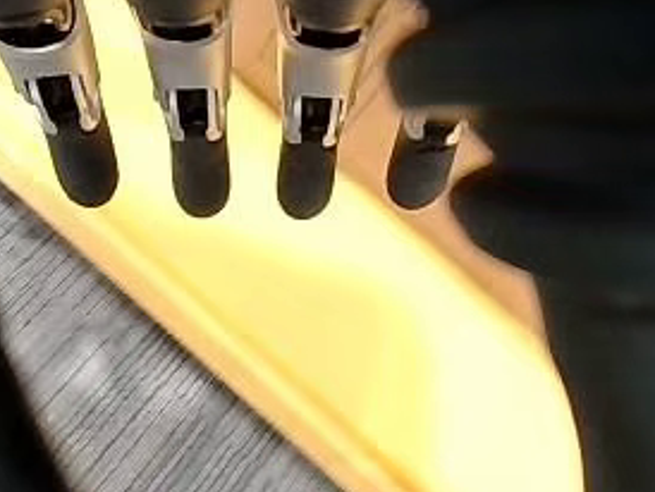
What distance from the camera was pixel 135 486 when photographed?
21.01 inches

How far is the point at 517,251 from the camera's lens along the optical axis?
0.064 metres

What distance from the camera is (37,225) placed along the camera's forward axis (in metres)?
0.582

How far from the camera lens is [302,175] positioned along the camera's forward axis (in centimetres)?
17.5

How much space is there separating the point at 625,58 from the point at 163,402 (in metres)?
0.552

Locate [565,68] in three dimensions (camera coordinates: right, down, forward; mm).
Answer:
(17, -13, 56)

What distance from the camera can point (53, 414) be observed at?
1.750ft

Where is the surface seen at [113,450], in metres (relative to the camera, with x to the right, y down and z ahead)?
(-0.167, 0.160, 0.537)

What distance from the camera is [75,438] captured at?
0.531 meters

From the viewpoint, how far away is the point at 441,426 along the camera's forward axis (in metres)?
0.461

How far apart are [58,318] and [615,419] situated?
555 millimetres

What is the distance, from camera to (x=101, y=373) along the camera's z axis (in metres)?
0.556

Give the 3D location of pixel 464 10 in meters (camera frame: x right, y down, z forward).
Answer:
(0.011, -0.018, 0.061)

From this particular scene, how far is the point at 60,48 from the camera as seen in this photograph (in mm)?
127
